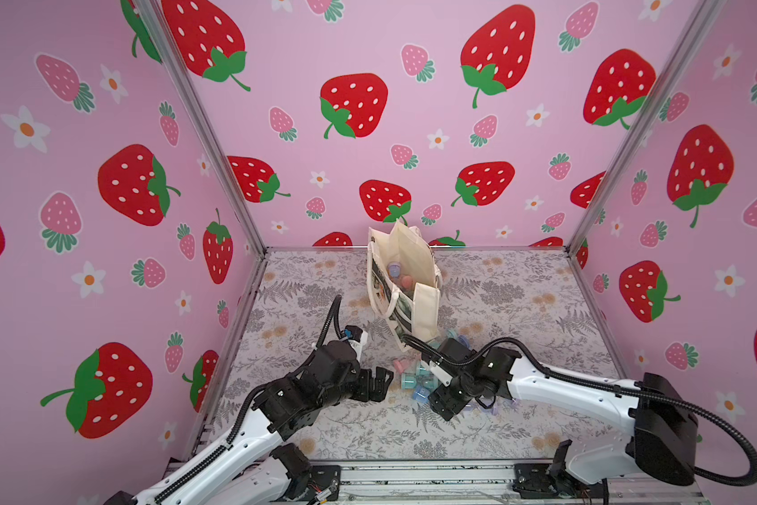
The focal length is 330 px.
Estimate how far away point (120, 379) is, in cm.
63.3
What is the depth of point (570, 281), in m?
1.153
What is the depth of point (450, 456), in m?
0.794
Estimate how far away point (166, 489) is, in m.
0.418
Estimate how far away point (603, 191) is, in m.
1.055
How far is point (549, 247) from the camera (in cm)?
128.3
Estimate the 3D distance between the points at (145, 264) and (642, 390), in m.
0.946
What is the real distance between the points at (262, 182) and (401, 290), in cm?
61.8
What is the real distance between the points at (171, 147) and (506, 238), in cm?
107.3
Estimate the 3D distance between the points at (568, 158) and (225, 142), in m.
1.027
